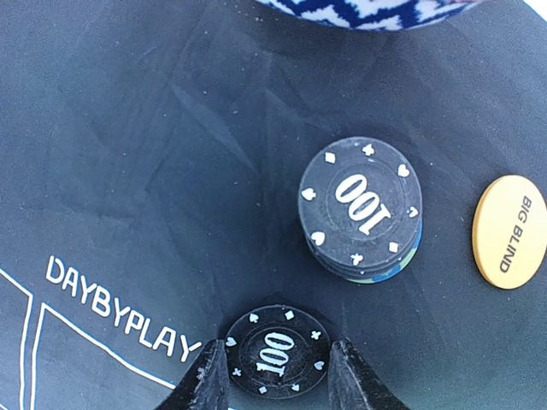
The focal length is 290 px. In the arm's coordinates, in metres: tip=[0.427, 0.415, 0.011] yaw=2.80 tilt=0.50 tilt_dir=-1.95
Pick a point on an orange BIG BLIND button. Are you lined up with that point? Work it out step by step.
Orange BIG BLIND button: pixel (510, 231)
Spot straight below the gripper: (279, 352)
Offset right in the picture ≈ 0.096 m
Offset up in the picture ≈ 0.040 m
Picture right, in the arm's axes = (cos(yaw), sin(yaw)) = (cos(2.80), sin(2.80)) = (-0.942, 0.335)
Picture up, in the arm's axes = (-sin(yaw), cos(yaw)) = (-0.335, -0.942)
Move = offset right × picture right + offset up × picture up = 0.096 × (-0.942, 0.335) + 0.040 × (-0.335, -0.942) = (-0.104, -0.006) m
New position = tip + move = (0.427, 0.415) + (-0.104, -0.006) = (0.323, 0.409) m
Length of the move = √((-0.104)² + (-0.006)²) = 0.104 m
Lined up (within 0.02 m)? 0.104 ≥ 0.02, so no
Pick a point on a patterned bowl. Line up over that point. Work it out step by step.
Patterned bowl: pixel (367, 10)
Spot straight below the gripper: (279, 352)
Offset right in the picture ≈ 0.021 m
Offset up in the picture ≈ 0.096 m
Picture right, in the arm's axes = (cos(yaw), sin(yaw)) = (cos(2.80), sin(2.80)) = (-0.942, 0.335)
Picture up, in the arm's axes = (-sin(yaw), cos(yaw)) = (-0.335, -0.942)
Move = offset right × picture right + offset up × picture up = 0.021 × (-0.942, 0.335) + 0.096 × (-0.335, -0.942) = (-0.052, -0.083) m
New position = tip + move = (0.427, 0.415) + (-0.052, -0.083) = (0.375, 0.332) m
Length of the move = √((-0.052)² + (-0.083)²) = 0.098 m
Lined up before the move (within 0.02 m)? 0.098 ≥ 0.02, so no
